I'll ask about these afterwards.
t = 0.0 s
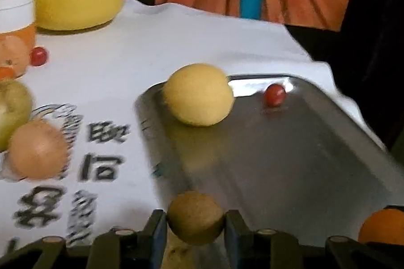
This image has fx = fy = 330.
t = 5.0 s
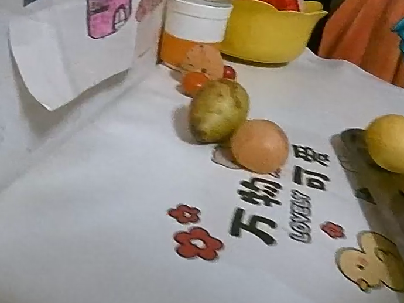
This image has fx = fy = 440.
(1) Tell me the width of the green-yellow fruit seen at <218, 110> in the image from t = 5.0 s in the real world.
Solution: 2.1 inches.
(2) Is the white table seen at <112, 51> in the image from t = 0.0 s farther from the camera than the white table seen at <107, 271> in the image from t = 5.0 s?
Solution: Yes.
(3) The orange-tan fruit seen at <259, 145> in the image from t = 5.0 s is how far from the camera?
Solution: 13.3 inches.
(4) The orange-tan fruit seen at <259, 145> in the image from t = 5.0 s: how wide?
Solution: 1.9 inches.
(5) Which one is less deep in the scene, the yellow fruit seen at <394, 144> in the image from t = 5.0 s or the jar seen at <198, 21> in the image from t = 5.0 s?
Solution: The yellow fruit.
